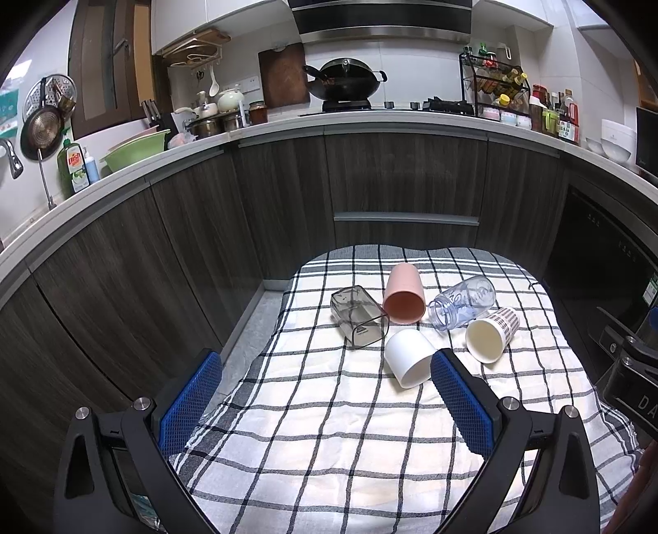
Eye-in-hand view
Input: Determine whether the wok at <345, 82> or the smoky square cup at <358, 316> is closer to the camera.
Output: The smoky square cup is in front.
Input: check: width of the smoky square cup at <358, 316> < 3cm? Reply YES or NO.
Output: NO
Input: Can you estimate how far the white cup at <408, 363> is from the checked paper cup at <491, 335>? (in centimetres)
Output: The distance is about 14.1cm.
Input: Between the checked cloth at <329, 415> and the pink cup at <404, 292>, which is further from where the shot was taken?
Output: It's the pink cup.
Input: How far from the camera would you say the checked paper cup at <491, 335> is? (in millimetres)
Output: It's 305mm away.
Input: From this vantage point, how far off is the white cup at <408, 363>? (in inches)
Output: I'd estimate 11.3in.
